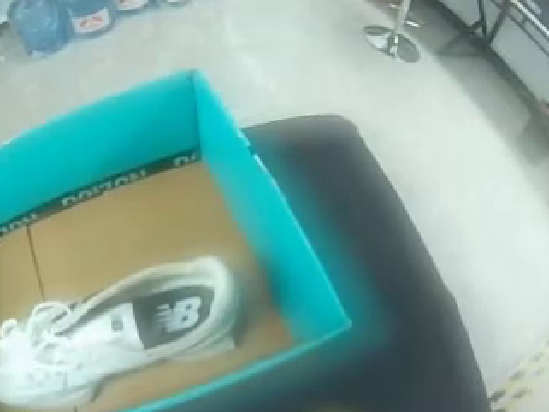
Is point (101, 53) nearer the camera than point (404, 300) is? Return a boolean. False
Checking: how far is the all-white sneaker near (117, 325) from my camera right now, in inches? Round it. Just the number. 11
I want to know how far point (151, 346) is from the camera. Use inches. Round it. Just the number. 11
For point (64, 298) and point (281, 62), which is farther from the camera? point (281, 62)
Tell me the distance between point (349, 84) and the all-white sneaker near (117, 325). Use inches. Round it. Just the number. 70
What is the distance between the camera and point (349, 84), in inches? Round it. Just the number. 71
